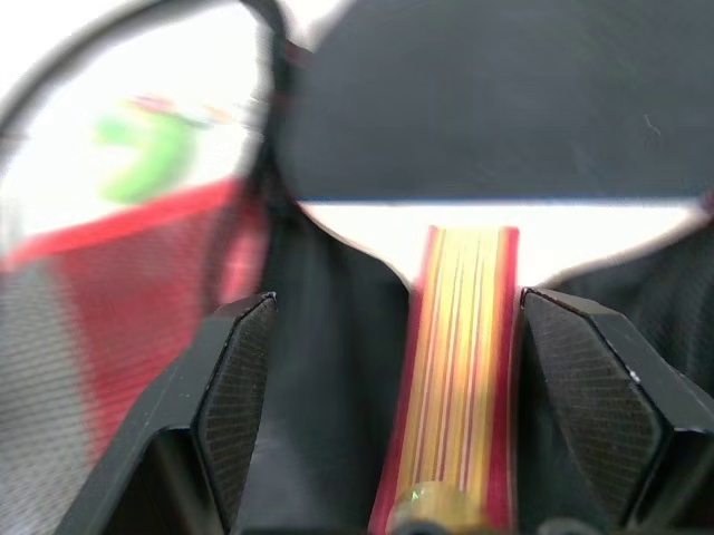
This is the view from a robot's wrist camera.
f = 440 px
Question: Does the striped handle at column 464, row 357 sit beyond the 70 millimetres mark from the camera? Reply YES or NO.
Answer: YES

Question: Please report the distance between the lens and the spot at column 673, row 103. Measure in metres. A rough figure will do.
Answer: 0.14 metres

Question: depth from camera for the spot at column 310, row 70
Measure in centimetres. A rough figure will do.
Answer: 19 centimetres

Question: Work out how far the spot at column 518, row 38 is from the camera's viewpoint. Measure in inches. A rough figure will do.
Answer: 7 inches

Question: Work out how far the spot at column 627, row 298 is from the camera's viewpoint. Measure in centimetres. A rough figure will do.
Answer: 11 centimetres

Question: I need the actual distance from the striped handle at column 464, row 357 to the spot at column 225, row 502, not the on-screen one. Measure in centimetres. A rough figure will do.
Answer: 7 centimetres

